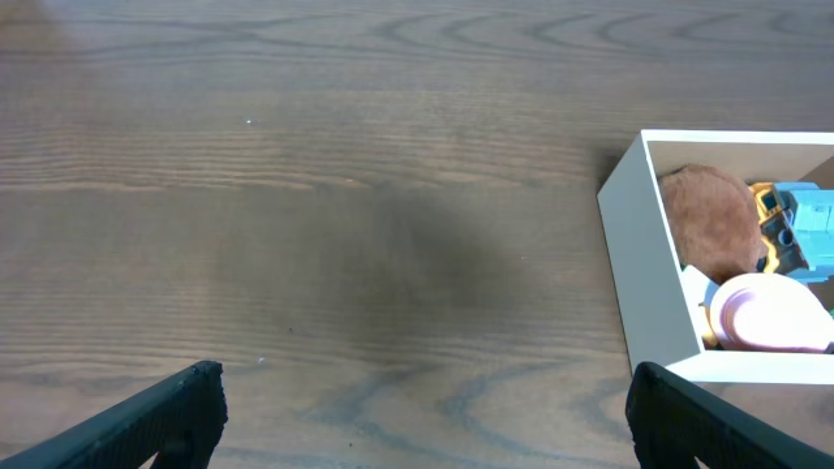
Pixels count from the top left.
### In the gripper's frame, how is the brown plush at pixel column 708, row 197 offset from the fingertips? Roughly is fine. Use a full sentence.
In the gripper's own frame, the offset from the fingertips to the brown plush at pixel column 708, row 197 is 9 in to the right, 2 in down and 10 in forward.

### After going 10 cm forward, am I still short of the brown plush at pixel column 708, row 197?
yes

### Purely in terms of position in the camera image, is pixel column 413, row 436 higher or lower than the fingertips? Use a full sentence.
In the camera image, pixel column 413, row 436 appears lower than the fingertips.

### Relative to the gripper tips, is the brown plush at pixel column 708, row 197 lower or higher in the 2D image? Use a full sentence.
In the 2D image, the brown plush at pixel column 708, row 197 appears higher than the gripper tips.

